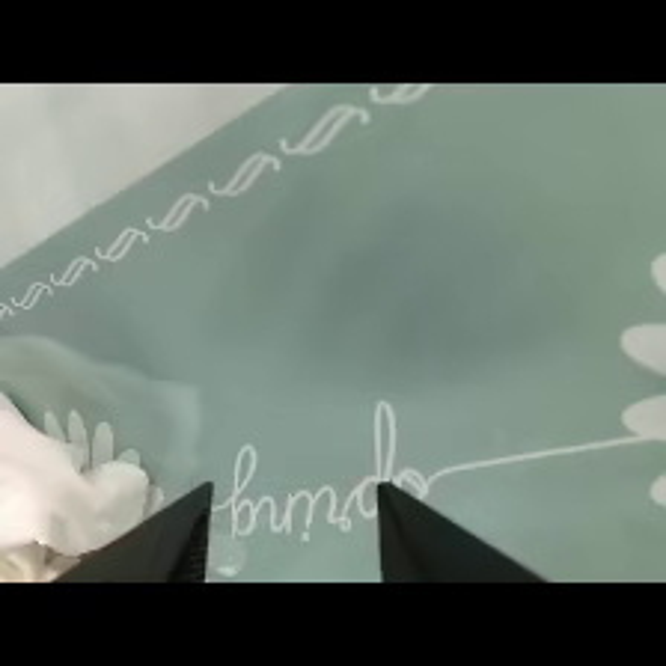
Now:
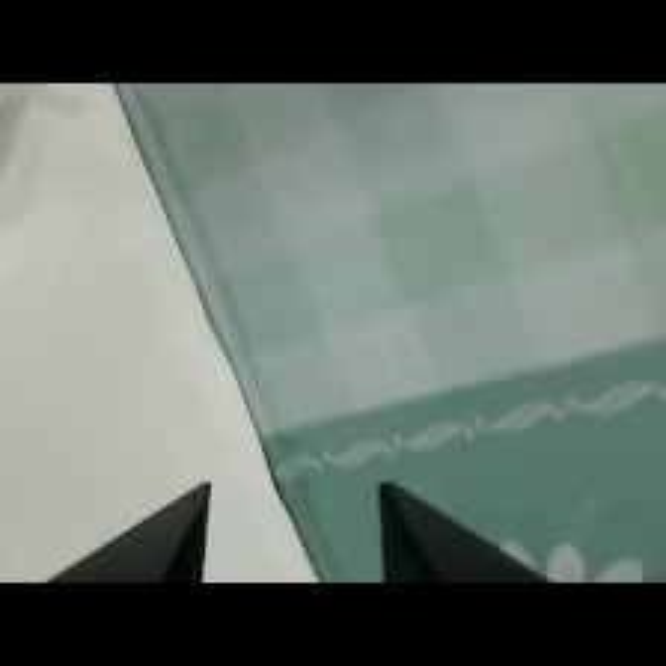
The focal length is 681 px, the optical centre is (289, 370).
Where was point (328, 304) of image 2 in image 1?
out of view
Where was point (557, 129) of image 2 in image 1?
out of view
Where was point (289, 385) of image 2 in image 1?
out of view
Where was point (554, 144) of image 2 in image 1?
out of view
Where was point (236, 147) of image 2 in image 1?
out of view
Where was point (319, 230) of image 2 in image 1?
out of view
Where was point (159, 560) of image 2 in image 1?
on the gripper
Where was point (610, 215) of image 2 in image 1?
out of view
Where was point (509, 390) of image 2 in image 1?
out of view
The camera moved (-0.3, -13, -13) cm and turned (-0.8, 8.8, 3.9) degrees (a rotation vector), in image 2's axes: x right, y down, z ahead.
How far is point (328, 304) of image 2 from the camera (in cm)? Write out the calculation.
Match in image 1: out of view, so can't triangulate
Depth by eye ~ 30.1 cm
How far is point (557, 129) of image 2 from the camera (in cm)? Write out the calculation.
Match in image 1: out of view, so can't triangulate
Depth by eye ~ 24.6 cm
